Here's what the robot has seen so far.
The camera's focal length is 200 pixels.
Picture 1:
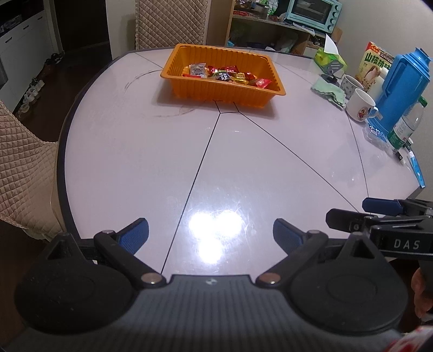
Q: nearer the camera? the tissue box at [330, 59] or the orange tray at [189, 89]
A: the orange tray
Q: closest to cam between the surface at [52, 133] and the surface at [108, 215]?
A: the surface at [108, 215]
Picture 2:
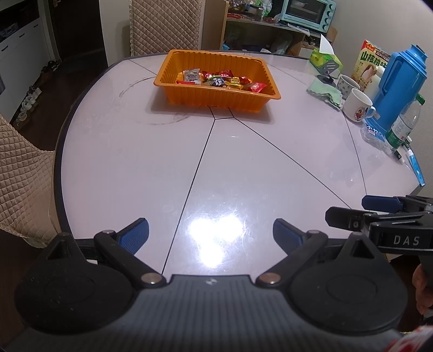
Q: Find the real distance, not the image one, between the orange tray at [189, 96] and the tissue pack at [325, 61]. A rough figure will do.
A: 639 millimeters
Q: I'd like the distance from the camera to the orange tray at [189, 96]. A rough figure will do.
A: 426 millimeters
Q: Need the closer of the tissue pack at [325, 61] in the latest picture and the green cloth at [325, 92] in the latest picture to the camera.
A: the green cloth
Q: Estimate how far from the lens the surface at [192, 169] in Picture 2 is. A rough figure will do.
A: 355 millimeters
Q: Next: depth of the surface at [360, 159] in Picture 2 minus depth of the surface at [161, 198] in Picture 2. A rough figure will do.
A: 111 millimeters
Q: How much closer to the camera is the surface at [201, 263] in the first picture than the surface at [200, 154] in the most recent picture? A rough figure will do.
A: 116 millimeters
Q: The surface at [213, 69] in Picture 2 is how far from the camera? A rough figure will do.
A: 537 millimeters
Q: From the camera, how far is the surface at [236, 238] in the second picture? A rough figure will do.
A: 293 millimeters
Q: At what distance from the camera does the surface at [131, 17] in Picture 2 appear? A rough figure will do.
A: 856 millimeters
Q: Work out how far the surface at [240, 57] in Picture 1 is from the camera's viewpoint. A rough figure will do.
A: 517 millimeters
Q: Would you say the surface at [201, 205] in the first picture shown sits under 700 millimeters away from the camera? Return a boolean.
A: true
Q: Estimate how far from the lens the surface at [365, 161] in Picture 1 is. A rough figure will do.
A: 423 millimeters
